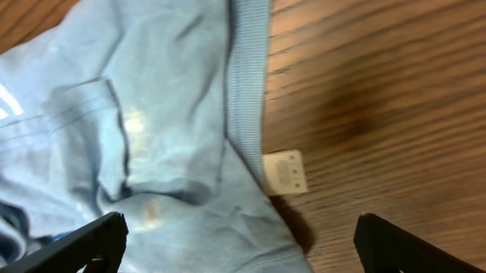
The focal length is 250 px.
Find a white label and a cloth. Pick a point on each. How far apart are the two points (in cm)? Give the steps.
White label: pixel (282, 163), depth ≈ 14.3 cm
Cloth: pixel (132, 86), depth ≈ 13.4 cm
Gap across the image ≈ 9.4 cm
Depth gap = 14.3 − 13.4 = 0.9 cm
Straight-line distance = √(gap across the image² + depth gap²) = √(9.4² + 0.9²) = 9.4 cm
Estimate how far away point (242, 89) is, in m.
0.134
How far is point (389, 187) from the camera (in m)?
0.133
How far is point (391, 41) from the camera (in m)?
0.117
